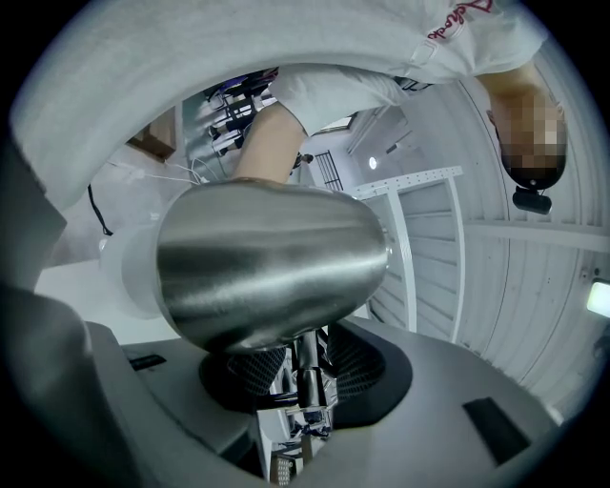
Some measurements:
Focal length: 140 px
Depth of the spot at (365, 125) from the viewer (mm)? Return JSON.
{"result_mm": 4367}

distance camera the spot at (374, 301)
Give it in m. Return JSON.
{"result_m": 1.040}

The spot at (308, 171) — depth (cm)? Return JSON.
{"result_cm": 626.0}

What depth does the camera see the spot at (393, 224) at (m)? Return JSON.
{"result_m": 0.513}

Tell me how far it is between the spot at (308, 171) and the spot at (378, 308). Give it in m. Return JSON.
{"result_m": 6.572}

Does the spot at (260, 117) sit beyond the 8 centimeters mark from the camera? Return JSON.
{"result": true}

